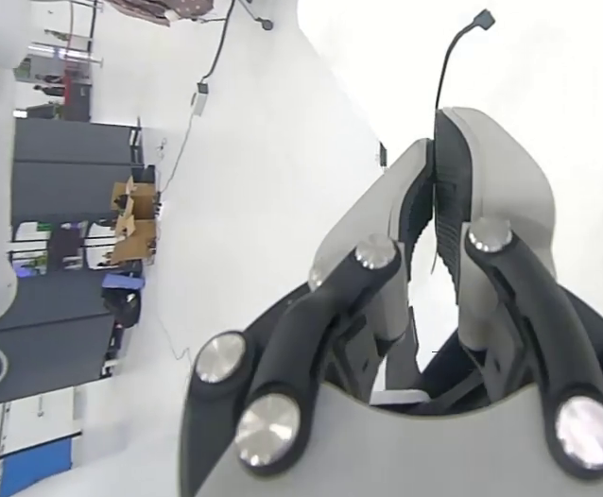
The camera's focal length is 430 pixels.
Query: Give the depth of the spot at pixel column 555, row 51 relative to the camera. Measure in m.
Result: 0.23 meters.
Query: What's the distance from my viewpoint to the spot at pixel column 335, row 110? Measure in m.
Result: 1.76 meters.
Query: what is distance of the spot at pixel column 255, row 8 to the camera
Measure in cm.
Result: 252 centimeters.
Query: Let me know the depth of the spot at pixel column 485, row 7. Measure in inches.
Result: 11 inches.
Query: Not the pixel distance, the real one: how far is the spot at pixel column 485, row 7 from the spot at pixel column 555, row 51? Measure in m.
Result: 0.08 meters.
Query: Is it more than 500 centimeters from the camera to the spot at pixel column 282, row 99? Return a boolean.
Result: False
